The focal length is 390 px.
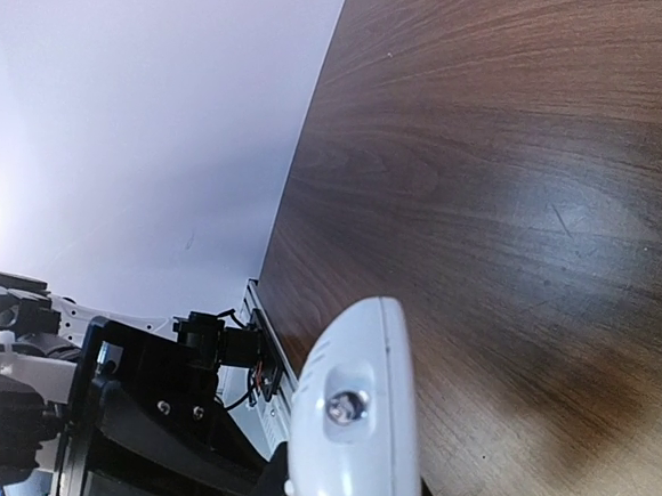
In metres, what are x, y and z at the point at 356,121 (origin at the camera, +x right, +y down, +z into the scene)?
(0.032, -0.157, 0.463)

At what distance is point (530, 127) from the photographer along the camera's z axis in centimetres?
21.2

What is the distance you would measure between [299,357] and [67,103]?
2.026ft

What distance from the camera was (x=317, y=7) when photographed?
0.653 m

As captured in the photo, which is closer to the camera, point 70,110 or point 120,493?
point 120,493

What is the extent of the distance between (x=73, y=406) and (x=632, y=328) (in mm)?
240

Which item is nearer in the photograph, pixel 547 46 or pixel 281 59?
pixel 547 46

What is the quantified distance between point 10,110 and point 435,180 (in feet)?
2.508

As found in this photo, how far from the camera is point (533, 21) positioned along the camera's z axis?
215mm

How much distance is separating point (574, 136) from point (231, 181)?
625mm

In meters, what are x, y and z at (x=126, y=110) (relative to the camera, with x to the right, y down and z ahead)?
(-0.377, -0.255, 0.615)

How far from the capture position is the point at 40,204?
60.3 centimetres

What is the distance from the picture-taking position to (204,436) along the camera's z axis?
152mm

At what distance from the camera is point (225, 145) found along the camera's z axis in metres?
0.687

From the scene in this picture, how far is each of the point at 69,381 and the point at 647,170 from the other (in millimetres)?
285

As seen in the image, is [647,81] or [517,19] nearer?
[647,81]

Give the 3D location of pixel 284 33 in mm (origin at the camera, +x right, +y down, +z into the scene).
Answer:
(-88, -406, 654)

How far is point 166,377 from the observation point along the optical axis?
163mm

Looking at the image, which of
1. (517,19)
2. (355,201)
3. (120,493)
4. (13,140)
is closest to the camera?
(120,493)

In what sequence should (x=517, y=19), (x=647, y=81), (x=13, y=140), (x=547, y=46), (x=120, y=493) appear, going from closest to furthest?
(x=120, y=493)
(x=647, y=81)
(x=547, y=46)
(x=517, y=19)
(x=13, y=140)

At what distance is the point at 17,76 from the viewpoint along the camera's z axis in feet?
1.703

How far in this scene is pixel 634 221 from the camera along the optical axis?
142mm

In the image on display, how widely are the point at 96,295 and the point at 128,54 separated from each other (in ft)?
1.578
